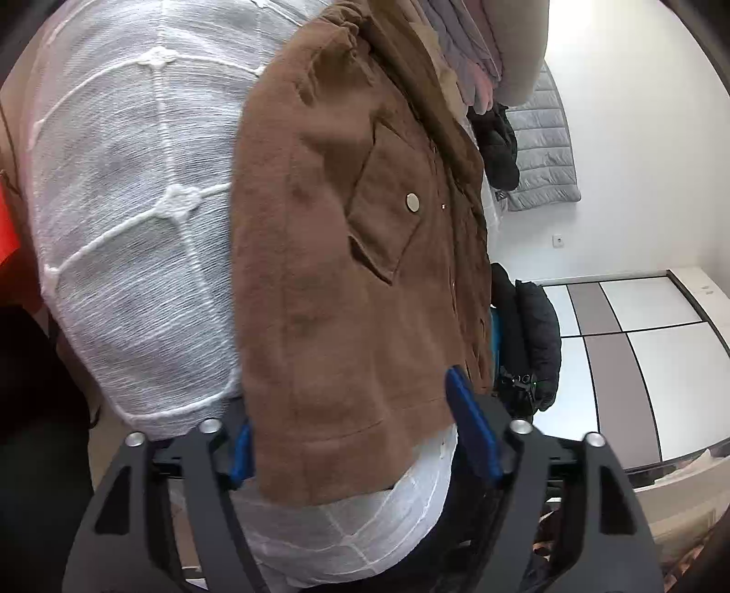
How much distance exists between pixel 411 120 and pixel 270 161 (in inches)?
10.73

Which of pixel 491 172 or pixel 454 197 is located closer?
pixel 454 197

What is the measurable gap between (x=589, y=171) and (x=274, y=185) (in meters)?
2.285

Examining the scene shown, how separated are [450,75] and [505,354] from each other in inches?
29.24

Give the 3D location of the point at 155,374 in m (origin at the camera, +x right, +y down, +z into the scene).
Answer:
(-0.068, 0.025, 0.071)

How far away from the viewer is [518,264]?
1.999 m

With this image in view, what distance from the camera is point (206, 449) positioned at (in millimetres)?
59

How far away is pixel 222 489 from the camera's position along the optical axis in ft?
0.165

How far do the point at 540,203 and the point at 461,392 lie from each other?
79.78 inches

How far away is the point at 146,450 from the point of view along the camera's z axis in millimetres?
51

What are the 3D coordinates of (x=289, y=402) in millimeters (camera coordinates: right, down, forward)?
(-25, 36, 89)

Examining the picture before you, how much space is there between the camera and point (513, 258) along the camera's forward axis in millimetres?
1996

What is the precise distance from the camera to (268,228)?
0.298ft

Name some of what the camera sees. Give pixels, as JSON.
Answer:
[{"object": "metal snap button", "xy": [413, 202]}, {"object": "flap pocket", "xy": [388, 215]}, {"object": "white textured bedspread", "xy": [128, 205]}, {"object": "brown jacket", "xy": [356, 274]}]

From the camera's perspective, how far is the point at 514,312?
0.722 m

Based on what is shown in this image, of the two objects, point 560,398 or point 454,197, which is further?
point 560,398

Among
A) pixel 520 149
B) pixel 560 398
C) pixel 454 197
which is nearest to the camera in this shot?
pixel 454 197

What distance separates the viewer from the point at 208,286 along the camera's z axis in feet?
0.273
